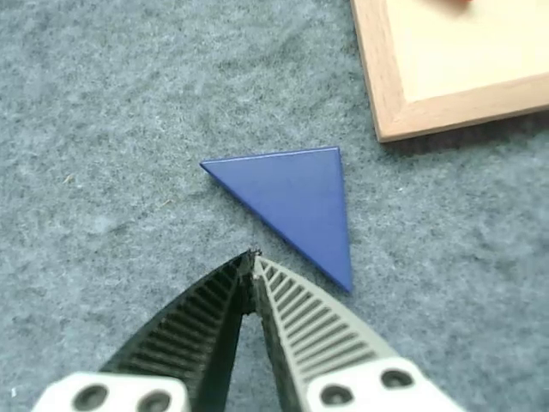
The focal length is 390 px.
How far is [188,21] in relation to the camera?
142 mm

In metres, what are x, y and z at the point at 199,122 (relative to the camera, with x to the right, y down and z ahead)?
(-0.027, -0.030, 0.140)

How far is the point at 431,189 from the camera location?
12.5 cm

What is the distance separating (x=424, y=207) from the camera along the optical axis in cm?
12.5

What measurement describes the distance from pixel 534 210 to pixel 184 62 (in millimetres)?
127

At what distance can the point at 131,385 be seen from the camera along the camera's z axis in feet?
0.235

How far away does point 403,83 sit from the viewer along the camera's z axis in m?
0.123

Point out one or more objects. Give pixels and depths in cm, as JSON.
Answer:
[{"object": "dark blue triangle", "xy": [296, 201], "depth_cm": 12.2}]

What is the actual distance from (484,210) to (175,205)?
10.3 cm

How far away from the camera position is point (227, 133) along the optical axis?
0.451ft

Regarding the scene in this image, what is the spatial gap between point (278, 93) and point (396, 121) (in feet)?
0.137

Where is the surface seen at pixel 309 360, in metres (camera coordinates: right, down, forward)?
(0.007, 0.032, 0.080)

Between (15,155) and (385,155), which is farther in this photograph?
(15,155)

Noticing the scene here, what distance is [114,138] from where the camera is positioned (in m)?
0.145

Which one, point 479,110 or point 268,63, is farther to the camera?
point 268,63

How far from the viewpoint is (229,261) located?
0.125 m

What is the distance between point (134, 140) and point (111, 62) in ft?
0.104

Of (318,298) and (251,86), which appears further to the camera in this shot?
(251,86)
